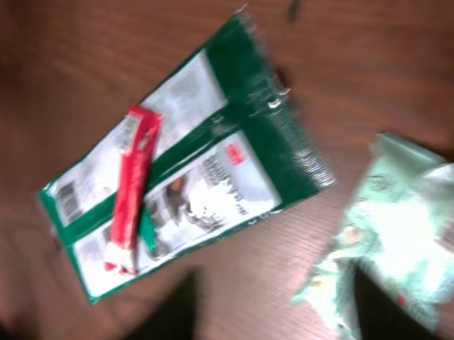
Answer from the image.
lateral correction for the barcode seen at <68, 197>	left: 211 millimetres
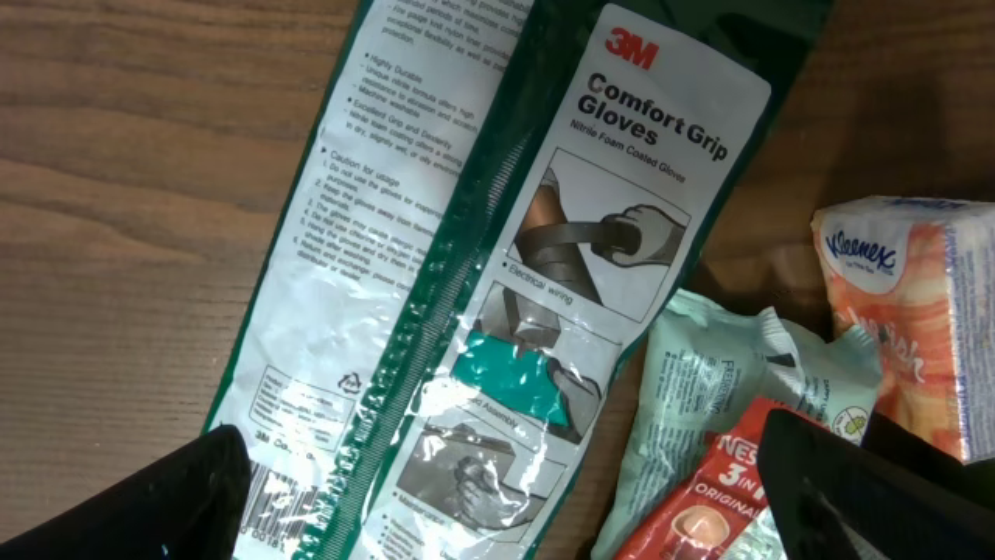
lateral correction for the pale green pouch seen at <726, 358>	right: 77 millimetres
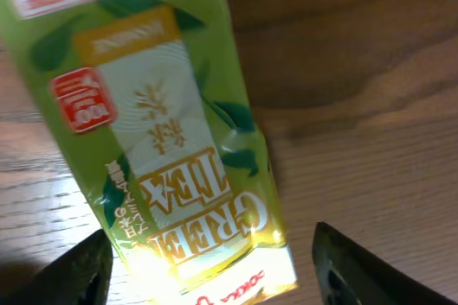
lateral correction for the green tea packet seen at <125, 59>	left: 23 millimetres
